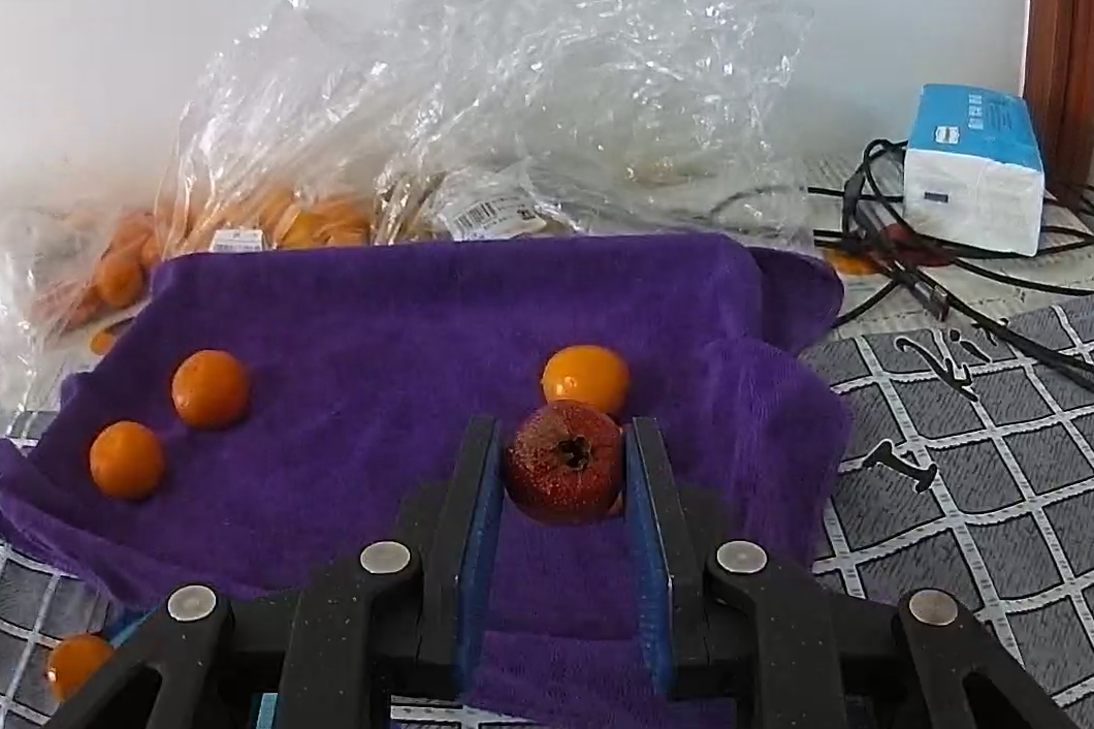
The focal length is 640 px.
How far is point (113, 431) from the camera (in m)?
0.237
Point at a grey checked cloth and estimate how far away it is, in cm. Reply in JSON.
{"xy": [1046, 519], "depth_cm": 17.3}
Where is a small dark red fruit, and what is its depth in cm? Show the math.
Pixel: (564, 468)
Endpoints: (563, 401), (563, 523)
Apparent size = 523 - 401 = 122 px
True size ≈ 2.2 cm
Depth = focal length × true size / apparent size = 640 × 2.2 / 122 = 11.5 cm
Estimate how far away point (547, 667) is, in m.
0.146
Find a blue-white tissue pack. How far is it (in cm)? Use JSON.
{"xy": [971, 151], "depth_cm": 30.1}
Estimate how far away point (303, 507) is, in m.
0.234
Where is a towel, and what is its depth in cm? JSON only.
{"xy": [375, 352], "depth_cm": 31.2}
